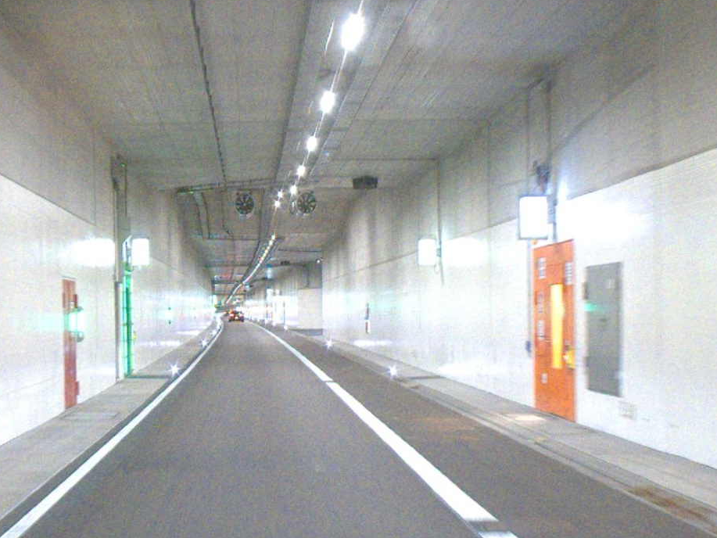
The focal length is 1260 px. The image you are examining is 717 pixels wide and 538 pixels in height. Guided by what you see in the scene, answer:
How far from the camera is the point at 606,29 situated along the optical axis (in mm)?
16551

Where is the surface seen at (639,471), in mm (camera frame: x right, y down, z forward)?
(2751, 1891, 12496)

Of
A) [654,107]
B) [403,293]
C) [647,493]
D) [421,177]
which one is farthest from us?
[403,293]

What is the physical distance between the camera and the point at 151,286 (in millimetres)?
37621

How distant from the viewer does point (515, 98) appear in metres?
21.9

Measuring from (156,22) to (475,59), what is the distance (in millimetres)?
5058

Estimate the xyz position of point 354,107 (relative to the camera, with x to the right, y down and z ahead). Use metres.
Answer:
(-0.08, -2.64, 21.84)

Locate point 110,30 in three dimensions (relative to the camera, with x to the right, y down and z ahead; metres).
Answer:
(-3.15, -2.89, 16.04)

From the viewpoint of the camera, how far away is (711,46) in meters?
12.8

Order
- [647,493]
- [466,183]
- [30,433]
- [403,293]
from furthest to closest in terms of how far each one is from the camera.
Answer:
[403,293]
[466,183]
[30,433]
[647,493]

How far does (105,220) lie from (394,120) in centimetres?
616

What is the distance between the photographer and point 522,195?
21.4m

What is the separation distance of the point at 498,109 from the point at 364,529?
48.9 feet

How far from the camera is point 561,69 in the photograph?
18825 millimetres

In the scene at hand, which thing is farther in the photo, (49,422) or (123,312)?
(123,312)

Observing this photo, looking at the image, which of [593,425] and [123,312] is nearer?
[593,425]

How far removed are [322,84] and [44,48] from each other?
503cm

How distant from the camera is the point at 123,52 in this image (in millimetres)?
17265

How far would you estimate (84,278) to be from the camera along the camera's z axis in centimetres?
2182

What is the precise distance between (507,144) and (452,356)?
731cm

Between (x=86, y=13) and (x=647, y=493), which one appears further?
(x=86, y=13)

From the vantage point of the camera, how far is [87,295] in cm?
2181

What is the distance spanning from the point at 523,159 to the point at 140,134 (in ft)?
26.5
